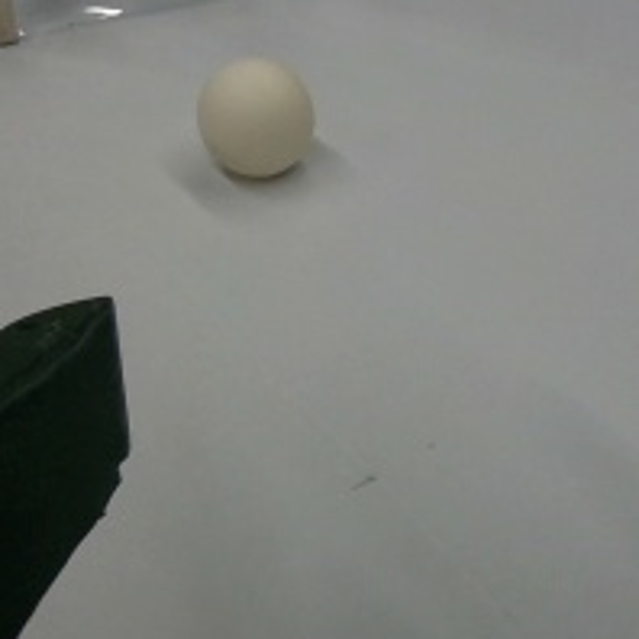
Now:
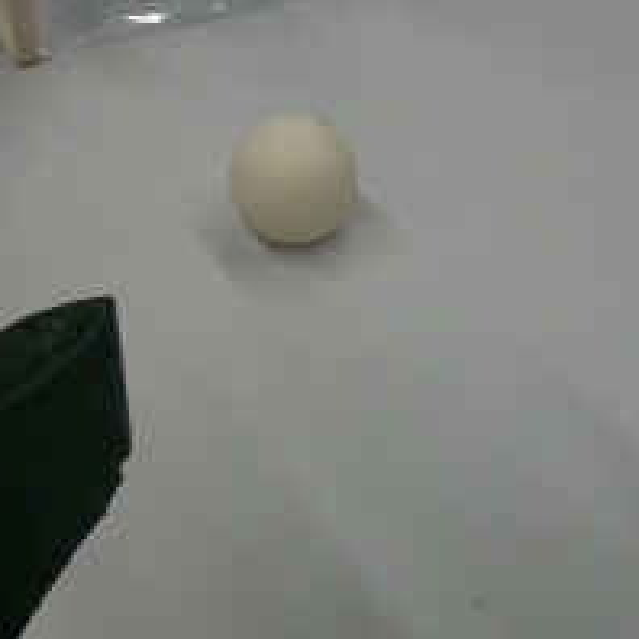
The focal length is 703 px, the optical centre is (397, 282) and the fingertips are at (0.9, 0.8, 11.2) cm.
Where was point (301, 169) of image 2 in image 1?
[264, 106]
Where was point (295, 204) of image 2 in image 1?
[260, 138]
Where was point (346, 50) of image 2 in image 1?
[304, 31]
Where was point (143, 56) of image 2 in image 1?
[115, 38]
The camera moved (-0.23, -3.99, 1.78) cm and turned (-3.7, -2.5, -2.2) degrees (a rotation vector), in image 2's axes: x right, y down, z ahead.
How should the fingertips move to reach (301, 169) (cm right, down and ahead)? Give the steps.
Same point in image 1: (264, 106)
Lens distortion: small
Corrected for the turn = (264, 106) rotated by (3.7, 2.5, 2.2) degrees = (301, 54)
Disparity in y = 54 − 169 = -115 px
Pixels from centre = 54 − 282 = -228 px
Depth = (focal length × move down − pixels from centre × move ahead) / disparity = (703 × (-3.99) − (-228) × 1.78) / (-115) = (-2804.97 − (-405.84)) / (-115) = -2399.13 / (-115) = 20.9 cm
Right of the camera = (x − centre x) × depth / focal length = (301 − 397) × 20.9 / 703 = -2.9 cm
Down from the camera = (y − centre y) × depth / focal length = (169 − 282) × 20.9 / 703 = -3.4 cm
From the fingertips = (right, down, depth) − fingertips = (-2.9, -3.4, 20.9) − (0.9, 0.8, 11.2) = (-3.8, -4.2, 9.7) cm
Would closing now pinch that exact spot? no
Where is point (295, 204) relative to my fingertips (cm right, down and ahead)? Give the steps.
Same point in image 1: (260, 138)
Lens distortion: small
Corrected for the turn = (260, 138) rotated by (3.7, 2.5, 2.2) degrees = (296, 87)
Disparity in y = 87 − 204 = -117 px
Pixels from centre = 87 − 282 = -195 px
Depth = (focal length × move down − pixels from centre × move ahead) / disparity = (703 × (-3.99) − (-195) × 1.78) / (-117) = (-2804.97 − (-347.1)) / (-117) = -2457.87 / (-117) = 21.0 cm
Right of the camera = (x − centre x) × depth / focal length = (295 − 397) × 21.0 / 703 = -3.0 cm
Down from the camera = (y − centre y) × depth / focal length = (204 − 282) × 21.0 / 703 = -2.3 cm
From the fingertips = (right, down, depth) − fingertips = (-3.0, -2.3, 21.0) − (0.9, 0.8, 11.2) = (-3.9, -3.1, 9.8) cm
Would closing now pinch that exact spot? no
